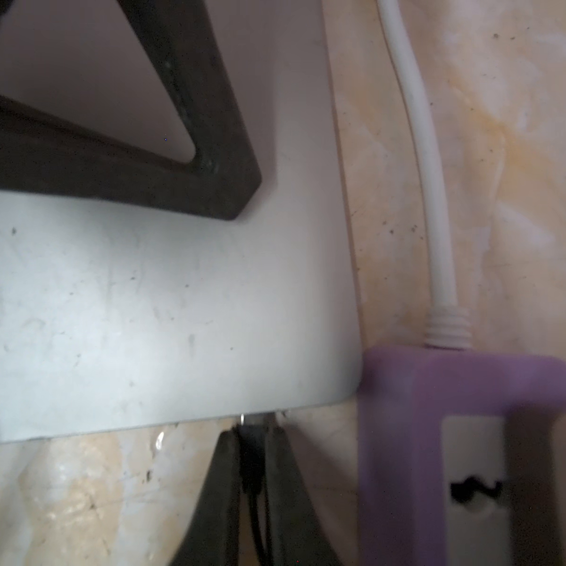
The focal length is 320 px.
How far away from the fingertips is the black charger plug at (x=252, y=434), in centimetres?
Approximately 0.7 centimetres.
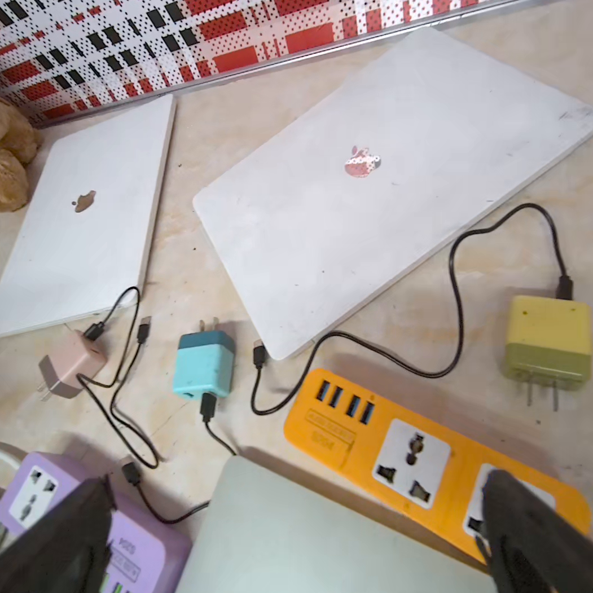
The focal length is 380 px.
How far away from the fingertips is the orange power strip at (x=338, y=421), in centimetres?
Approximately 14.9 centimetres.
